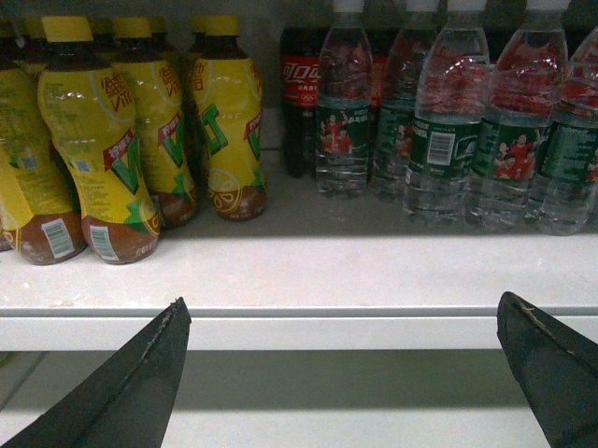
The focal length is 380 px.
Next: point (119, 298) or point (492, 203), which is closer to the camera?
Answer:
point (119, 298)
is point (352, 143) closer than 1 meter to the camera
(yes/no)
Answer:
yes
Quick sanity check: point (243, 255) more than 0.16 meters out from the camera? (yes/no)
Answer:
yes
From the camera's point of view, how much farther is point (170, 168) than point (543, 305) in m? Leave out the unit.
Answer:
0.069
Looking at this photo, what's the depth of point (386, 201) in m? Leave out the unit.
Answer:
0.470
